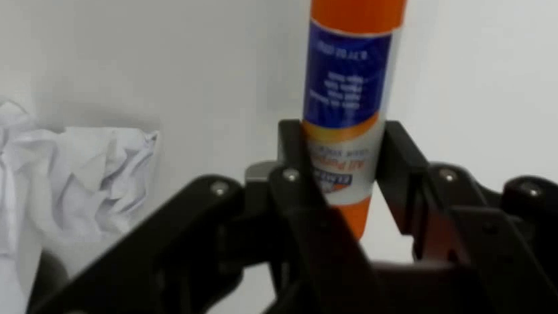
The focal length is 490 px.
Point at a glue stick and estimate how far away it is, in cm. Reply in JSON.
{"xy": [350, 86], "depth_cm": 14.1}
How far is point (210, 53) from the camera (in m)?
0.234
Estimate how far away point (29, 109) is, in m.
0.246
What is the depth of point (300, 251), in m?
0.091
